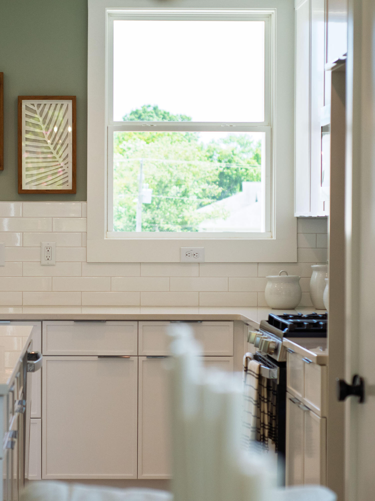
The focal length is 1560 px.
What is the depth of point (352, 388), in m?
3.919
